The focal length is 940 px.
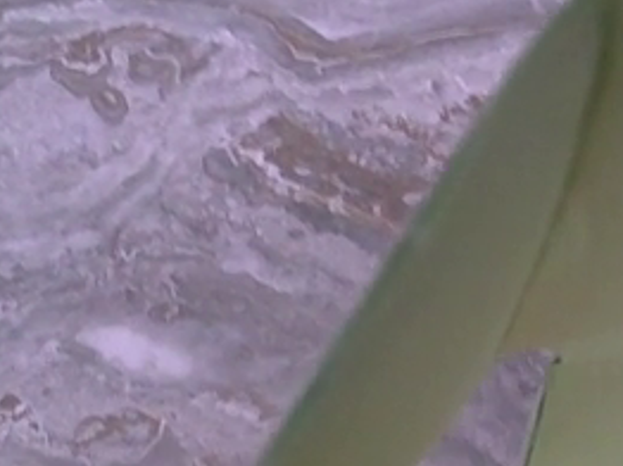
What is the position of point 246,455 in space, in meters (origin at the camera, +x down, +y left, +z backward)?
(0.056, 0.016, -0.236)

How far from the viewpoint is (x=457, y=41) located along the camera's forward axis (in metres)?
0.339

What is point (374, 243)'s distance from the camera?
279 millimetres

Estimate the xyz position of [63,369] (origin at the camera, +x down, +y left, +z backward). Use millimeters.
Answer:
(37, 64, -258)

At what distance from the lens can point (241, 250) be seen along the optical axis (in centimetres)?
28.1

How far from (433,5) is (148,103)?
0.109 metres

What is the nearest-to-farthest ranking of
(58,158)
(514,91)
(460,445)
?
(514,91) → (460,445) → (58,158)

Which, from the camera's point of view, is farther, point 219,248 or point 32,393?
point 219,248

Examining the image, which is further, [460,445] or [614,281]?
[460,445]

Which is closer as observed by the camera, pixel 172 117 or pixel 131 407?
pixel 131 407

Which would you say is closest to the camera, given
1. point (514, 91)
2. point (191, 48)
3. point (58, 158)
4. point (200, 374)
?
point (514, 91)

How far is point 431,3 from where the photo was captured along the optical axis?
35.4cm

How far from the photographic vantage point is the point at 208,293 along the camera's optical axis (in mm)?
272

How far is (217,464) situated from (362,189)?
10.1 centimetres

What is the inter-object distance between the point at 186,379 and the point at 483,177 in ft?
0.682

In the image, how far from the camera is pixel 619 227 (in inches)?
2.43

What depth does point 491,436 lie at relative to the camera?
23.3 centimetres

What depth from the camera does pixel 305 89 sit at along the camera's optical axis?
1.071 ft

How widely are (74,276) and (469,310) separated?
231 millimetres

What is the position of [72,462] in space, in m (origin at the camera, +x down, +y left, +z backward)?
(0.057, 0.059, -0.239)

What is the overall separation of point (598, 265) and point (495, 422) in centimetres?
17.9

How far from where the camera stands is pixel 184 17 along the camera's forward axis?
14.00 inches

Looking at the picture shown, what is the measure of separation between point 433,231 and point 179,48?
0.990 ft
